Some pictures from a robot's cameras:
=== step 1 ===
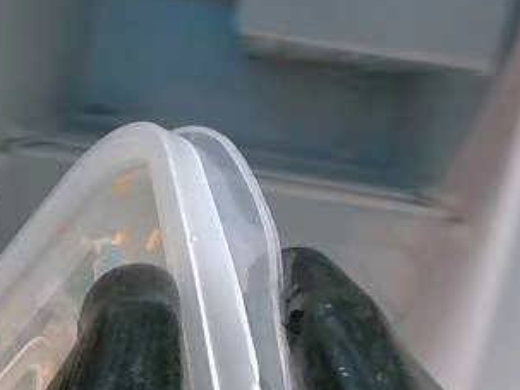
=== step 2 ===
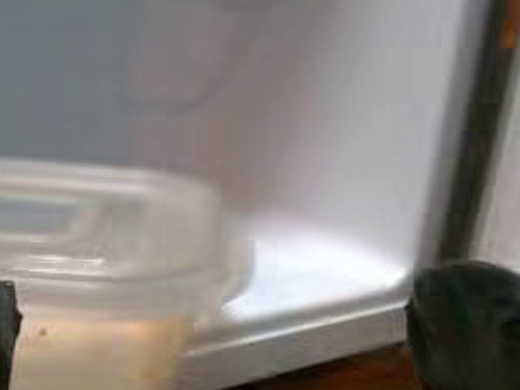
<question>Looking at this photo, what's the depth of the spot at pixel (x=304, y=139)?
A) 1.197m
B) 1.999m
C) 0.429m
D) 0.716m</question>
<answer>C) 0.429m</answer>
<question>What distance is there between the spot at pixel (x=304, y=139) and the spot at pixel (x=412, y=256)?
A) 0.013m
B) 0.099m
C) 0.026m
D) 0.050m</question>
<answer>B) 0.099m</answer>
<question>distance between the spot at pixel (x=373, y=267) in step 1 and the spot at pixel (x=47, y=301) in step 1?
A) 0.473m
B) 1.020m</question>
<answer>A) 0.473m</answer>
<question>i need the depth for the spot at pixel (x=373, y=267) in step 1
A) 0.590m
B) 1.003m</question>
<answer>A) 0.590m</answer>
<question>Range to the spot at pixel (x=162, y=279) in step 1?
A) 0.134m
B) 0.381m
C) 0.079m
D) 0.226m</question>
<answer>C) 0.079m</answer>
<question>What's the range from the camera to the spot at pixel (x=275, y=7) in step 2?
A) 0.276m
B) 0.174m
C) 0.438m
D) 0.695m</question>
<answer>C) 0.438m</answer>
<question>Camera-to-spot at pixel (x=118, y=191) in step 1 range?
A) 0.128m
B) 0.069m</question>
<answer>A) 0.128m</answer>
